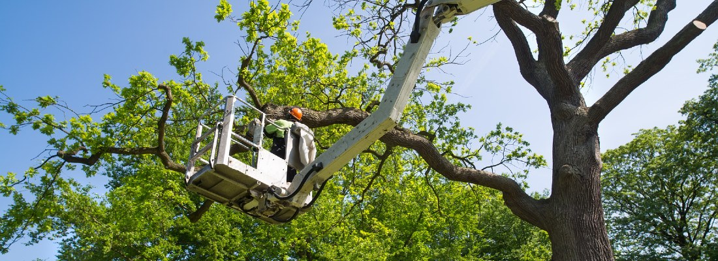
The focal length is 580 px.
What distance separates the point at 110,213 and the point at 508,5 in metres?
17.6

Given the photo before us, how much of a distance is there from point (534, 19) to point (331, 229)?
9.50 meters

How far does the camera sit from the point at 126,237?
20.3 meters

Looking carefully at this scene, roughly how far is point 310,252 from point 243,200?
15562 millimetres

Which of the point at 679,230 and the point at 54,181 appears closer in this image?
the point at 54,181

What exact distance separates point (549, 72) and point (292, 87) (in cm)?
696

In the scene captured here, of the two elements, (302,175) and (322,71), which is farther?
(322,71)

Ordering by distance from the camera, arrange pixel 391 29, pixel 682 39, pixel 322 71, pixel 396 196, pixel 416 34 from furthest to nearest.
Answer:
pixel 396 196 → pixel 322 71 → pixel 391 29 → pixel 682 39 → pixel 416 34

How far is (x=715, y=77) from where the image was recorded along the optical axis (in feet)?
79.9

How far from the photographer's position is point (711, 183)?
82.7 feet

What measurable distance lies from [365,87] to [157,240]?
1182cm

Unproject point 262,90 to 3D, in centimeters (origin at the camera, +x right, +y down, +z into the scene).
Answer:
(-328, -137, 1969)

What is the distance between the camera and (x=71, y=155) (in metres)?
9.61

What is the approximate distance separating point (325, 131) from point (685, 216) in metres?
18.8

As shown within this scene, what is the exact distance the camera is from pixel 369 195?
70.0ft

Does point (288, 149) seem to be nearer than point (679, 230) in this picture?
Yes

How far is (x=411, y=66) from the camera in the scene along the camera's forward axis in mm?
6414

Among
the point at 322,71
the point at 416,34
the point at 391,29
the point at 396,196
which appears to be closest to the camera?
the point at 416,34

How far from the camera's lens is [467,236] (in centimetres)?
2819

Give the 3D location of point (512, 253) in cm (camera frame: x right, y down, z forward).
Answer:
(742, 594, 2792)

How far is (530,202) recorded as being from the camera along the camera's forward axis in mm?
9195

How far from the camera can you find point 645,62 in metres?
9.58

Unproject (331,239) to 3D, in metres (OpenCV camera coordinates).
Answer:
(-1.06, 4.17, 22.05)
